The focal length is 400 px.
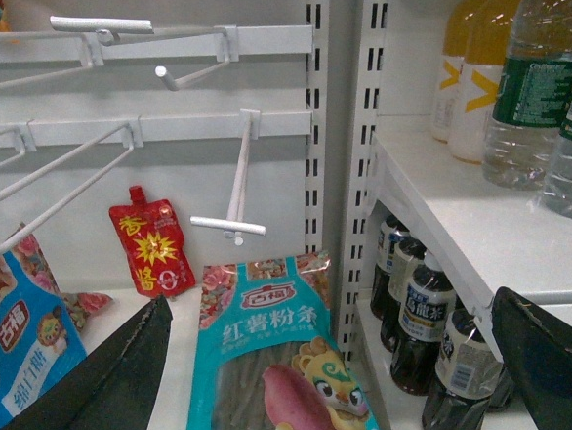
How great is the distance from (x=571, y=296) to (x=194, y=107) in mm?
438

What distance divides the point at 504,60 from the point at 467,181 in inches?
4.68

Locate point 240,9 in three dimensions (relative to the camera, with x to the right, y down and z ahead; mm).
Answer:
(-53, -240, 462)

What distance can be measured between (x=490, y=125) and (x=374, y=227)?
269 millimetres

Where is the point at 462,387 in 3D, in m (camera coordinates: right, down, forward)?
(0.176, 0.173, 0.384)

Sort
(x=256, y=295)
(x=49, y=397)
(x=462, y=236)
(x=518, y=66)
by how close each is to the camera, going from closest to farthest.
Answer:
(x=49, y=397) < (x=462, y=236) < (x=518, y=66) < (x=256, y=295)

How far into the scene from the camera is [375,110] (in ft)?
1.753

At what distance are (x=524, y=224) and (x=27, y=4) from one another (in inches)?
21.44

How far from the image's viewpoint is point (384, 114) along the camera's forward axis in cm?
53.6

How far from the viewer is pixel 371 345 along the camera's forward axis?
1.948 feet

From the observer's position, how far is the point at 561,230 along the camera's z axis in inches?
11.98

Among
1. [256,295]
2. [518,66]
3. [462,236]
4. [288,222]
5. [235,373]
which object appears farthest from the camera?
[288,222]

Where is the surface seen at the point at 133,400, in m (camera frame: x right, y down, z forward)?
(-0.031, 0.038, 0.079)

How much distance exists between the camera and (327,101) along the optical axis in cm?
53.8

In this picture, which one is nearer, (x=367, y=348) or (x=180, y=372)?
(x=180, y=372)

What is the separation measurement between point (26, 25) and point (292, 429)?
0.514 metres

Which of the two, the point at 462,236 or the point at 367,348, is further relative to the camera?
the point at 367,348

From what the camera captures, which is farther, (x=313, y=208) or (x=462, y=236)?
(x=313, y=208)

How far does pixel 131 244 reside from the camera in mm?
582

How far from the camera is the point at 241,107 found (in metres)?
0.511

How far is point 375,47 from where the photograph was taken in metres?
0.495

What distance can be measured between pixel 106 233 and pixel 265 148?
0.272 meters

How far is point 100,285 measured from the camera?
24.97 inches
